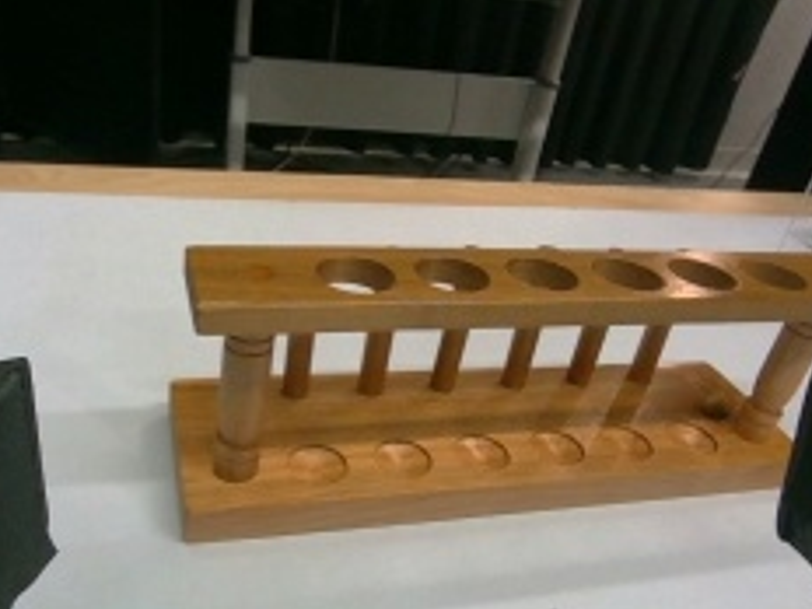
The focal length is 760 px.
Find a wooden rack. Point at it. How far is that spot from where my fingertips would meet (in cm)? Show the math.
Where the fingertips would meet: pixel (404, 412), depth ≈ 11.4 cm
Wooden rack: pixel (379, 446), depth ≈ 26.4 cm
Forward = object depth - fingertip depth = 26.4 - 11.4 = 15.0 cm
Right of the fingertips ≈ 0.4 cm
Down from the fingertips ≈ 2.2 cm
Distance = sqrt(forward^2 + right^2 + down^2) = sqrt(15.0^2 + 0.4^2 + 2.2^2) = 15.2 cm
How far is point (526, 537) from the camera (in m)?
0.26
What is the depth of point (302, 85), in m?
1.75
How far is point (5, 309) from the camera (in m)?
0.33
